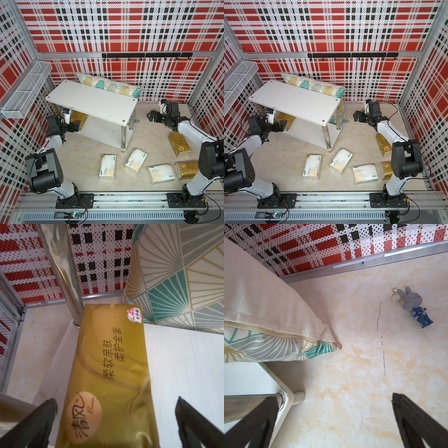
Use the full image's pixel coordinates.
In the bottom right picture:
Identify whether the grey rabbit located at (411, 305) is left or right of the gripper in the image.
The grey rabbit located at (411, 305)? right.

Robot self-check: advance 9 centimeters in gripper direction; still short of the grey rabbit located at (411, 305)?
Yes

